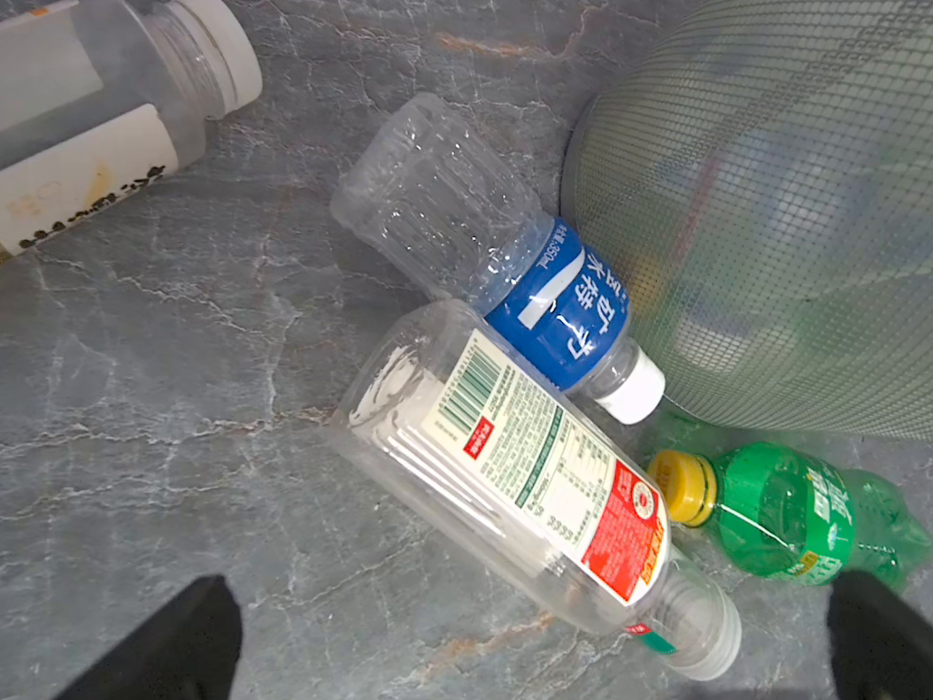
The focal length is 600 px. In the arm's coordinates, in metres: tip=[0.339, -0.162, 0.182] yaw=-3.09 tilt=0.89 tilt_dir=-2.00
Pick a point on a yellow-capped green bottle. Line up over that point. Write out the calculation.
Yellow-capped green bottle: pixel (802, 519)
Spot straight below the gripper: (307, 525)
Error right in the picture ≈ 0.215 m
Error up in the picture ≈ -0.002 m
Picture right, in the arm's axes = (cos(yaw), sin(yaw)) = (cos(-3.09), sin(-3.09)) = (-0.999, -0.052)
Picture up, in the arm's axes = (-sin(yaw), cos(yaw)) = (0.052, -0.999)
Move = error right · picture right + error up · picture up = 0.215 · (-0.999, -0.052) + (-0.002) · (0.052, -0.999) = (-0.215, -0.009) m
Target = tip + move = (0.339, -0.162) + (-0.215, -0.009) = (0.124, -0.171) m
Length of the move = √((-0.215)² + (-0.009)²) = 0.215 m
Already lined up (within 0.02 m)? 0.215 ≥ 0.02, so no
